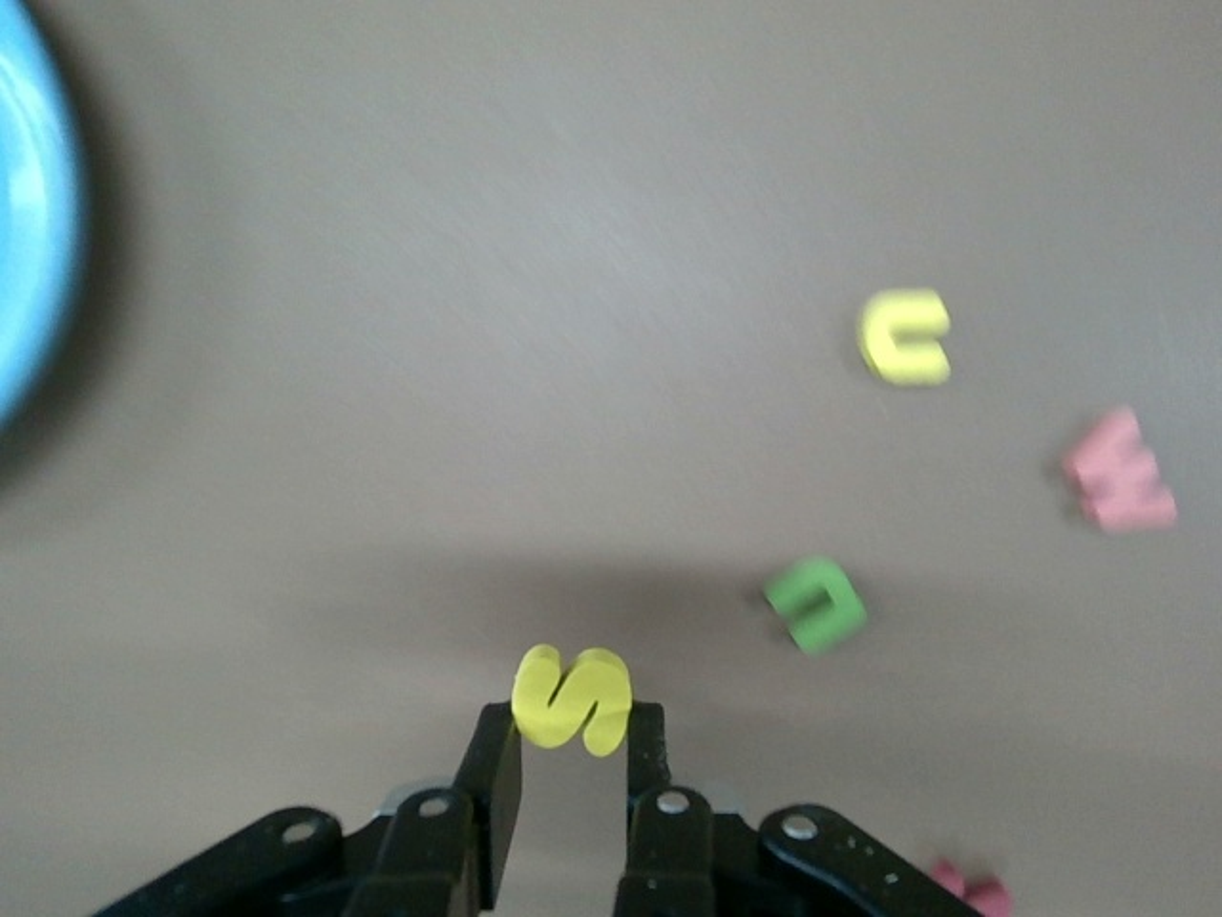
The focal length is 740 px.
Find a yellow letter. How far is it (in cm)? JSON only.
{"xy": [554, 702], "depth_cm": 15.0}
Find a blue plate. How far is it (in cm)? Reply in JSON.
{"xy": [41, 157], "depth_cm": 20.0}
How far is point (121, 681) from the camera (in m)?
0.236
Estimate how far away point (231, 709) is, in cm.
23.7
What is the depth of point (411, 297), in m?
0.228
